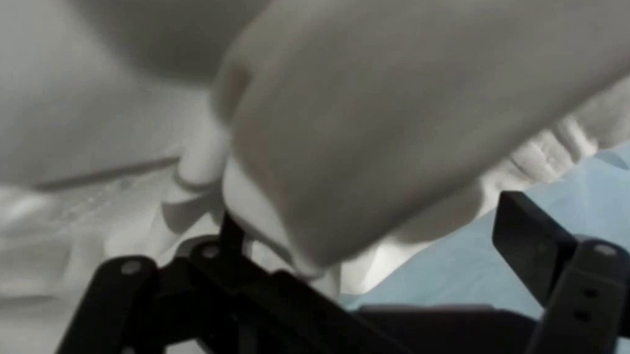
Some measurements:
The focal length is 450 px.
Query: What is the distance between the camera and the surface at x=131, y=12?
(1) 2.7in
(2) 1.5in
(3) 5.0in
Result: (3)
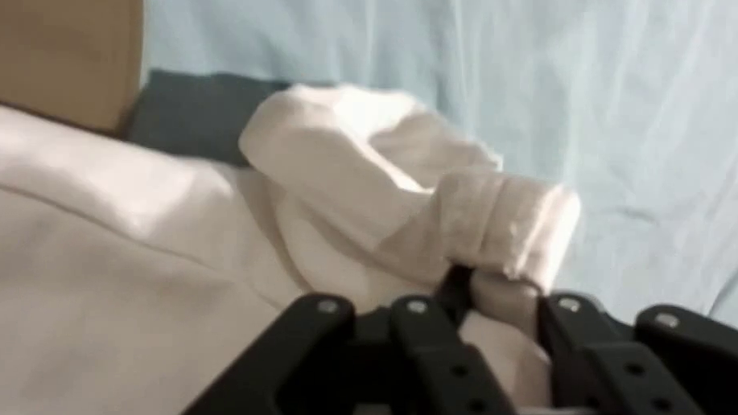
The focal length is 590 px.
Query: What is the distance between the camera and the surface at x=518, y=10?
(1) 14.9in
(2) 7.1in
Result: (1)
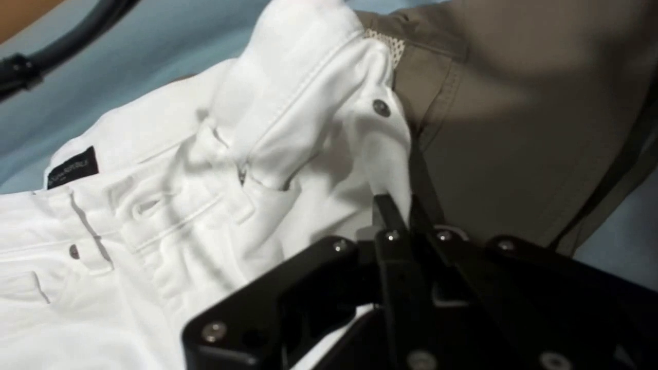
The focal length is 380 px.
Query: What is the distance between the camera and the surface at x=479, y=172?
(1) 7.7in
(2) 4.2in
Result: (1)
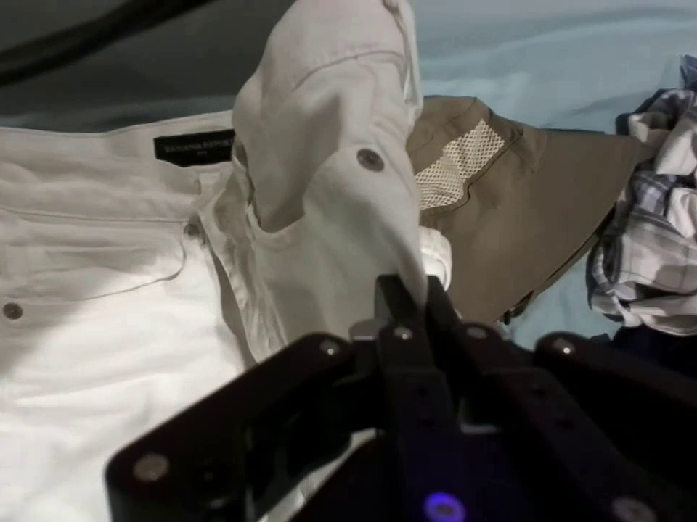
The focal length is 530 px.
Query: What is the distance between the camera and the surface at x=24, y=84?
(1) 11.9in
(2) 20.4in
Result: (1)
